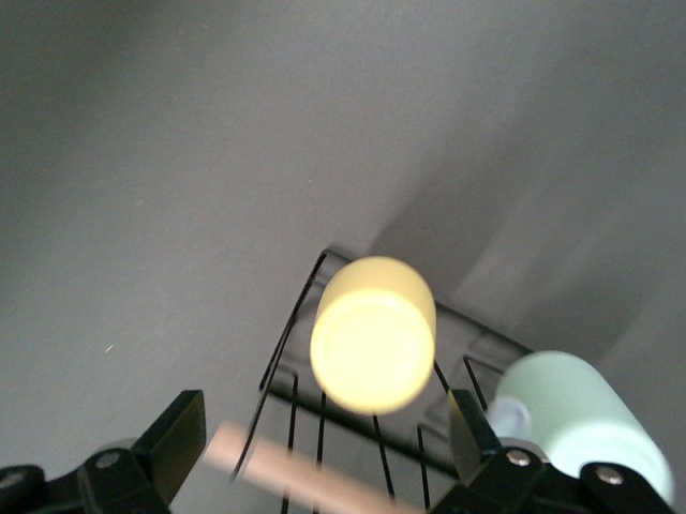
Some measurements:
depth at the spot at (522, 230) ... 33cm
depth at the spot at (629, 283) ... 34cm
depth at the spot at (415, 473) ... 37cm
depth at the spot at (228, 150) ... 32cm
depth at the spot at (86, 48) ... 30cm
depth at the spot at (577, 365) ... 26cm
